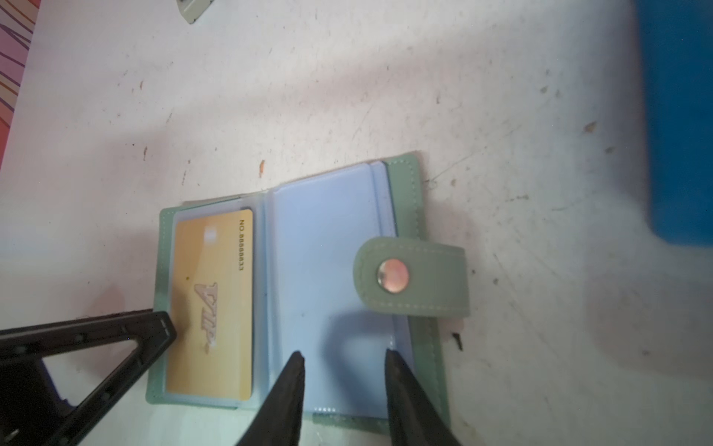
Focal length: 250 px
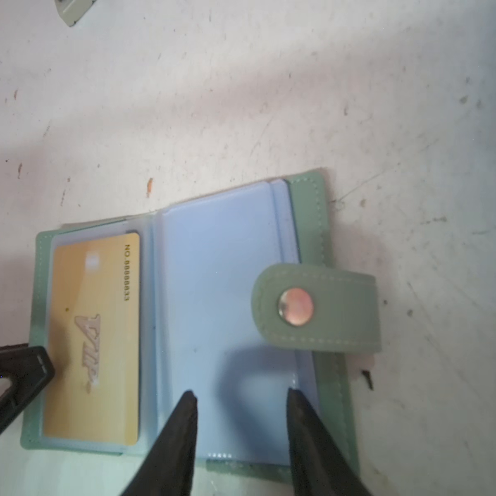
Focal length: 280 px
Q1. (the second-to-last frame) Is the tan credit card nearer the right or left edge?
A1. Left

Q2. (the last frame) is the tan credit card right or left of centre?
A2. Left

